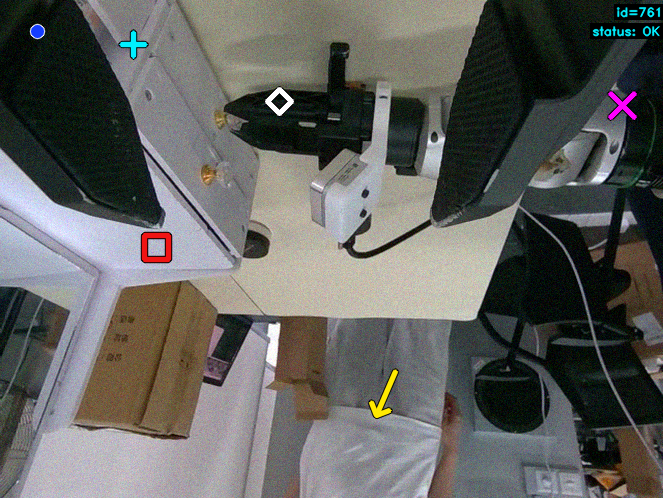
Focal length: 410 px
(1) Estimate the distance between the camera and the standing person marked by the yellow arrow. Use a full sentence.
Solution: Relative to the camera, the standing person marked by the yellow arrow sits at a depth of 43.1 inches.
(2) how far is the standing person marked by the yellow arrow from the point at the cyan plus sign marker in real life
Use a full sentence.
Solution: The 3D distance between the point at the cyan plus sign marker and the standing person marked by the yellow arrow comes to 41.8 inches.
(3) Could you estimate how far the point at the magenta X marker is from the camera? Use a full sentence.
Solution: In camera coordinates, the point at the magenta X marker has a depth of 10.1 inches.
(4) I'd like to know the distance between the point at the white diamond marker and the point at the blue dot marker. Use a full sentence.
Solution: The segment joining the point at the white diamond marker and the point at the blue dot marker has a length of 9.0 inches.
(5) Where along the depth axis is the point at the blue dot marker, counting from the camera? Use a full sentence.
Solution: The point at the blue dot marker lies at roughly 2.5 inches from the camera.
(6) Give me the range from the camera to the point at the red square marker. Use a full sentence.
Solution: Measured from the camera, the point at the red square marker is 12.2 inches away.
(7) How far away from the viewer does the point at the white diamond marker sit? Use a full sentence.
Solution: From the viewpoint of this photo, the point at the white diamond marker is 11.1 inches away.
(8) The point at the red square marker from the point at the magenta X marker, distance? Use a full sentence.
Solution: Measured point to point, the point at the red square marker and the point at the magenta X marker are 13.2 inches apart.
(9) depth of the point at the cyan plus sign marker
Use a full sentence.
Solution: The point at the cyan plus sign marker lies at roughly 8.8 inches from the camera.
